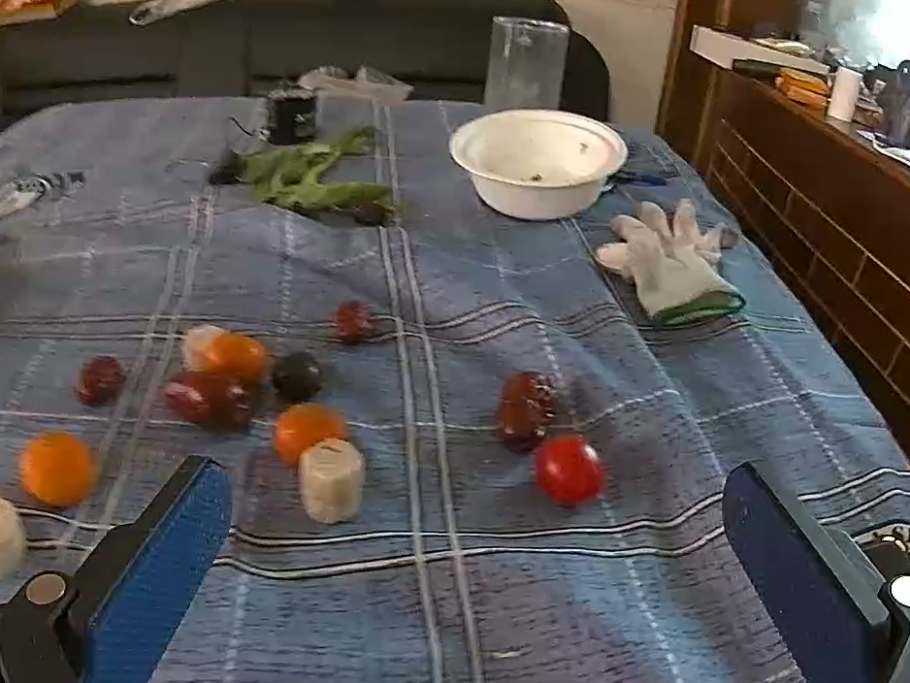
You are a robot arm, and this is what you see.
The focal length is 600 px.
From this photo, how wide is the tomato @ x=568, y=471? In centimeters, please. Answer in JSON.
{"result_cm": 2.8}
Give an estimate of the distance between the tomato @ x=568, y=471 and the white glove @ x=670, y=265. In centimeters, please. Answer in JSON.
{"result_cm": 20.5}
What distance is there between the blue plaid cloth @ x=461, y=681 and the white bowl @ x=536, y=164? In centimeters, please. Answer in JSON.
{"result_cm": 45.1}
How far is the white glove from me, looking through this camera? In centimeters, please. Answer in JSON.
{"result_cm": 39.9}
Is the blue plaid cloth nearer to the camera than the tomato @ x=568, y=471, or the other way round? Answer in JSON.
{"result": "blue plaid cloth"}
